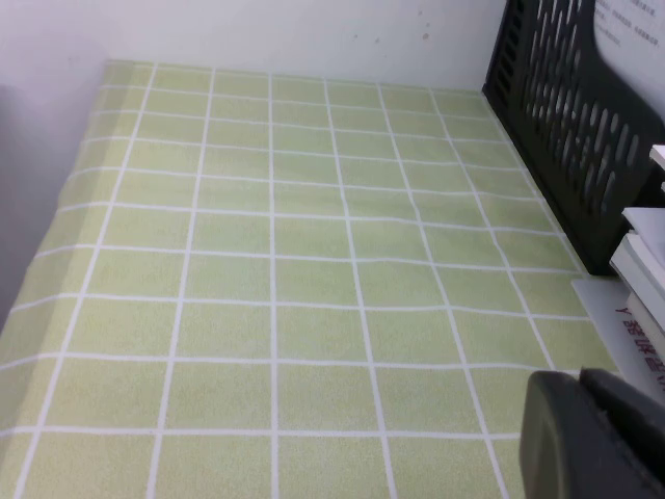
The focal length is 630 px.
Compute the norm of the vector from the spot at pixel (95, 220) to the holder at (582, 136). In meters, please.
0.32
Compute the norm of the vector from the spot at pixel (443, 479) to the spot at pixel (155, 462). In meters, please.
0.12
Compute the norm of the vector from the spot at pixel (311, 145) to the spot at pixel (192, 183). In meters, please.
0.11
